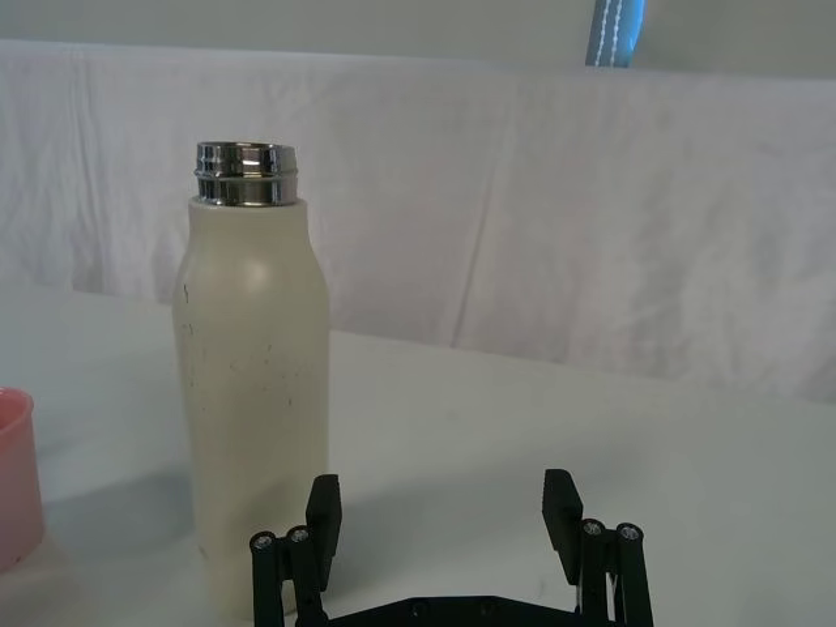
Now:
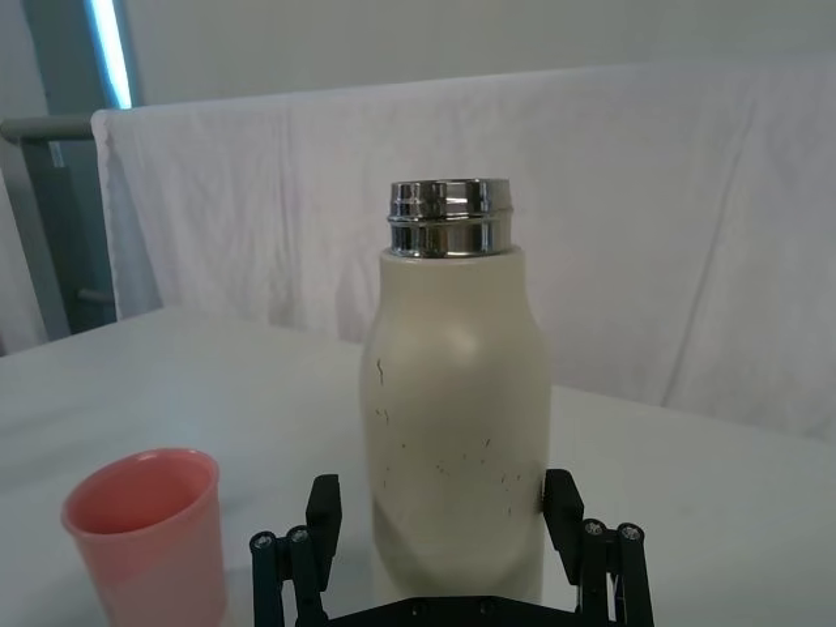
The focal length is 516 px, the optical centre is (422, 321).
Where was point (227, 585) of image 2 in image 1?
[46, 513]
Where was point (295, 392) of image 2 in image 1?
[110, 351]
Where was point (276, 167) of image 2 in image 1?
[74, 123]
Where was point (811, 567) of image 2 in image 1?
[531, 440]
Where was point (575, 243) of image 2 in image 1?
[377, 209]
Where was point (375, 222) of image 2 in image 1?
[190, 186]
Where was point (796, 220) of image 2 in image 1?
[539, 194]
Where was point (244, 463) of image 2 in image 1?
[56, 415]
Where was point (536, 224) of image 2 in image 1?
[343, 191]
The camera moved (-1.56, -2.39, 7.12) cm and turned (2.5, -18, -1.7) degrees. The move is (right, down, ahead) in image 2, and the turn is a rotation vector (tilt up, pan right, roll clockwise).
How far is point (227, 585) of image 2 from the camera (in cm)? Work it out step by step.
Match in image 1: (46, 513)
Lens distortion: small
Corrected for the turn = (46, 513) rotated by (-2.5, 18, 1.7) degrees = (245, 500)
Disparity in y = 500 - 585 = -85 px
Pixels from centre = 500 - 321 = 179 px
Depth = (focal length * move down - pixels from centre * move ahead) / disparity = (516 * (-2.39) - 179 * 7.12) / (-85) = (-1233.24 - 1274.48) / (-85) = -2507.72 / (-85) = 29.5 cm
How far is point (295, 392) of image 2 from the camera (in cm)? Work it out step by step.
Match in image 1: (110, 351)
Lens distortion: small
Corrected for the turn = (110, 351) rotated by (-2.5, 18, 1.7) degrees = (300, 363)
Disparity in y = 363 - 392 = -29 px
Pixels from centre = 363 - 321 = 42 px
Depth = (focal length * move down - pixels from centre * move ahead) / disparity = (516 * (-2.39) - 42 * 7.12) / (-29) = (-1233.24 - 299.04) / (-29) = -1532.28 / (-29) = 52.8 cm
